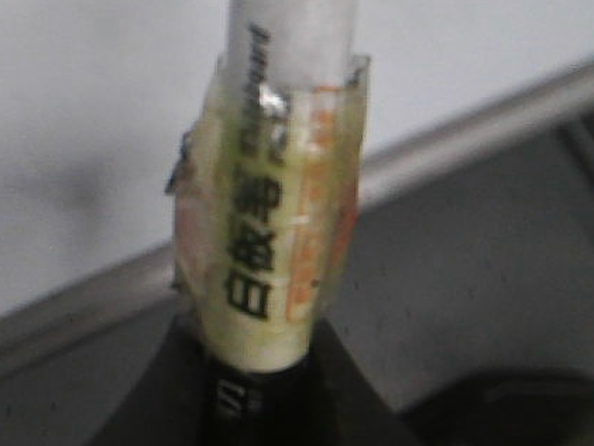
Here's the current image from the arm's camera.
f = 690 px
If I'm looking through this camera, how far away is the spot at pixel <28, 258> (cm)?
18.1 centimetres.
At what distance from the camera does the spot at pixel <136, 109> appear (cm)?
16.8 centimetres.
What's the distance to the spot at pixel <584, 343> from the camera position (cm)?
110.1 centimetres.
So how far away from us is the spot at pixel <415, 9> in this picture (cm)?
18.8 centimetres.
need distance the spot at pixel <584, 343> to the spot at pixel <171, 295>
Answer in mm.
1020 millimetres.
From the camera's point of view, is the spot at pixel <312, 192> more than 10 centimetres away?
No.
